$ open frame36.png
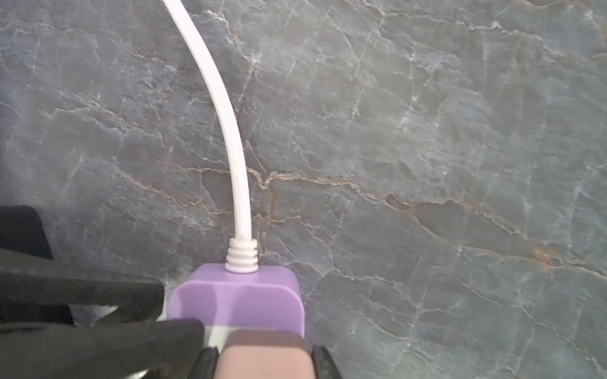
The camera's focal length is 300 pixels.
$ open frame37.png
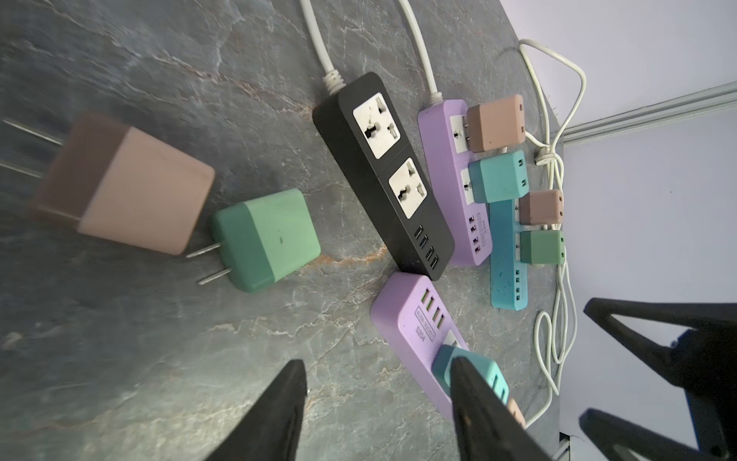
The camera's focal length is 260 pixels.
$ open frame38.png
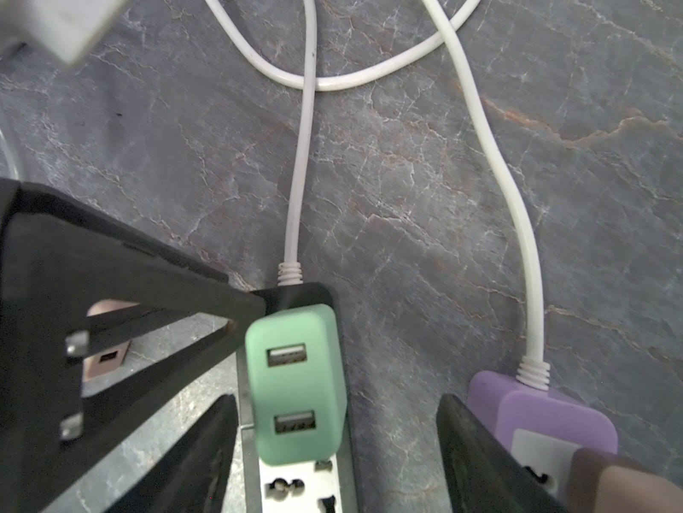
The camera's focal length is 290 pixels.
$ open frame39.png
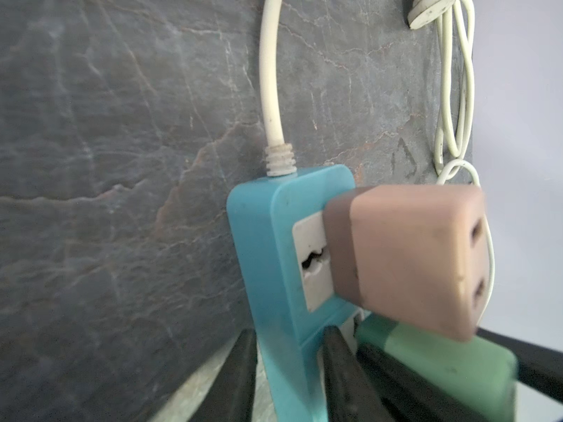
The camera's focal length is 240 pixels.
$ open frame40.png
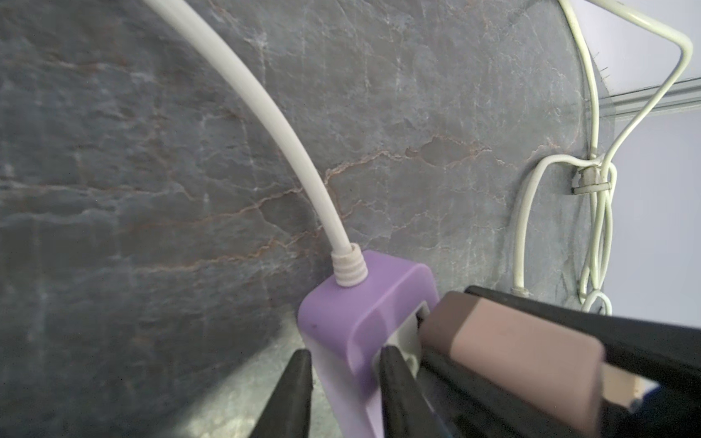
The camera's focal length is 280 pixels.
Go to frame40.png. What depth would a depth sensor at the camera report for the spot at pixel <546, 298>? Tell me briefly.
Maybe 11.8in.
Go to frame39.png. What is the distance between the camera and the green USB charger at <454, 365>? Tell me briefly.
About 2.9in from the camera.
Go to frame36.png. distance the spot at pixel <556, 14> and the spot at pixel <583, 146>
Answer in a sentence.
It's about 2.2in.
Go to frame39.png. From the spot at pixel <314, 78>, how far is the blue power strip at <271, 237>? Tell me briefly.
3.7in or so.
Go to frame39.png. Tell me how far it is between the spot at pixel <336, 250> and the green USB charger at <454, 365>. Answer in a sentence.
It comes to 1.9in.
